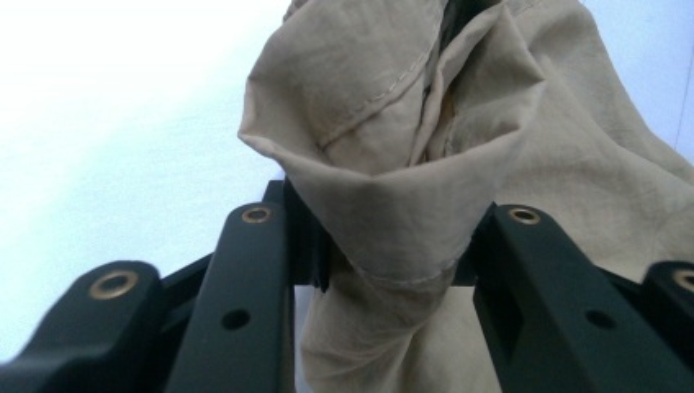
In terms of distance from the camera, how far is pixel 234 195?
0.490 feet

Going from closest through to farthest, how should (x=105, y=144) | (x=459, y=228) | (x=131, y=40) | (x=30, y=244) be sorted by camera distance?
(x=459, y=228), (x=30, y=244), (x=105, y=144), (x=131, y=40)

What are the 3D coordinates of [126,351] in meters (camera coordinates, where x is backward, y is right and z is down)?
(-0.052, -0.033, 0.023)

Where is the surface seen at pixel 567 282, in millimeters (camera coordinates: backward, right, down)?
(-62, 39, 15)

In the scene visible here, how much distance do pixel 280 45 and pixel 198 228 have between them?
8.5 centimetres

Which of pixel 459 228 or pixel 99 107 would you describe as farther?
pixel 99 107

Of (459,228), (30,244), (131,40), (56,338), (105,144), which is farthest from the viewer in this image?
(131,40)

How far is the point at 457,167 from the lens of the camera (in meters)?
0.068

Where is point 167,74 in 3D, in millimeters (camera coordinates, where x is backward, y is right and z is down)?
(-167, -85, -58)

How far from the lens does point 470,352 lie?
16.2 centimetres

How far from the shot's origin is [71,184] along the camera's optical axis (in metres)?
0.137

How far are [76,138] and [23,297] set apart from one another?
0.064 meters

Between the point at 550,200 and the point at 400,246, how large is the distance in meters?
0.144

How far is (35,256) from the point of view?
0.124 metres

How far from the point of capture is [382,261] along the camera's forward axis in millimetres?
79

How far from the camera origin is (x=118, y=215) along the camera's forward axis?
136 millimetres

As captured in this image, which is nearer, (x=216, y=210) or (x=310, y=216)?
(x=310, y=216)

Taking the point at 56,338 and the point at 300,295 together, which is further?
the point at 300,295

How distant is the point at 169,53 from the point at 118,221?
0.290ft

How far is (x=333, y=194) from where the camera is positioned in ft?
0.231

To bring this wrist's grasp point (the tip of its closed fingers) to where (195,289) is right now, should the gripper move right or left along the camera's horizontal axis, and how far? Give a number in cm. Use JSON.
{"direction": "left", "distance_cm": 3.7}

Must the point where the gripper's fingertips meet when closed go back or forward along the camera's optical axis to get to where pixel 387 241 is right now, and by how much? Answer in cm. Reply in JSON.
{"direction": "back", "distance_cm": 3.3}

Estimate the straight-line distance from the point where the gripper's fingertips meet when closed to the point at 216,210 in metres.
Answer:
0.070

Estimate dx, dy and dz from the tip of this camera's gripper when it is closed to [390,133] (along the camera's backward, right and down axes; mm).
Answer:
(20, 6, -11)

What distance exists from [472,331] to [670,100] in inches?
8.95

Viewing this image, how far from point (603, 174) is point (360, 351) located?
16.1cm

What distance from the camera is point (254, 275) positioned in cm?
6.4
